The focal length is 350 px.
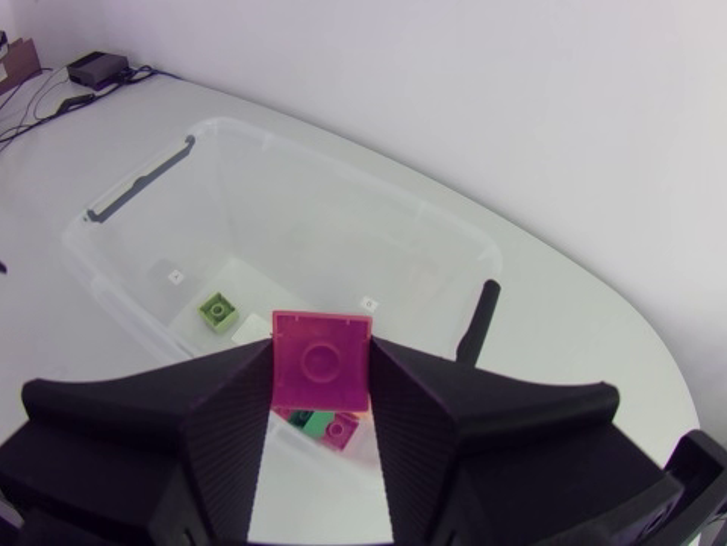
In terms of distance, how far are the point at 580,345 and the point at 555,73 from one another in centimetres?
36.6

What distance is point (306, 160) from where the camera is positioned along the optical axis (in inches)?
10.30

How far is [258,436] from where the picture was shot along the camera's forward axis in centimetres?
8.1

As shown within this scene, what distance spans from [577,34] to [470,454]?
0.46m

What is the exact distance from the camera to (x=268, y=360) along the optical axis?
0.09 metres

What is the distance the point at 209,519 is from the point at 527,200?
22.03 inches

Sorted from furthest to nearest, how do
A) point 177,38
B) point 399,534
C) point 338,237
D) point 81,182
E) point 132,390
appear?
point 177,38
point 81,182
point 338,237
point 399,534
point 132,390

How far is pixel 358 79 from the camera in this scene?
490mm

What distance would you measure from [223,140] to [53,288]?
0.32 meters

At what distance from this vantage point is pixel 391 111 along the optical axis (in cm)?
50.8

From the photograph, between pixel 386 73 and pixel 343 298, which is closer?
pixel 343 298

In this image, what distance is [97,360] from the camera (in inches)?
11.47

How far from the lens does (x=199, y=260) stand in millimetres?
347

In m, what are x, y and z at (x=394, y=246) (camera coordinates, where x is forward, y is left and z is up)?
(0.277, -0.025, 0.021)

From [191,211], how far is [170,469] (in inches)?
12.49

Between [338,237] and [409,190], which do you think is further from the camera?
[409,190]

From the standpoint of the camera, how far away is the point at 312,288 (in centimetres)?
36.6

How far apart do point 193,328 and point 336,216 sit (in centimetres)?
20.5

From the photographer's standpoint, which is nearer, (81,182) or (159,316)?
(159,316)

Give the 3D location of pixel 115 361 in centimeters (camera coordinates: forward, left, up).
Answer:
(29.8, 26.7, -10.2)

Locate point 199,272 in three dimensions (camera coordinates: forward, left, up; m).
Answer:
(0.355, 0.183, -0.001)

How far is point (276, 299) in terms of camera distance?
381 millimetres

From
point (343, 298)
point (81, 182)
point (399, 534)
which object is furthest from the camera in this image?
point (81, 182)
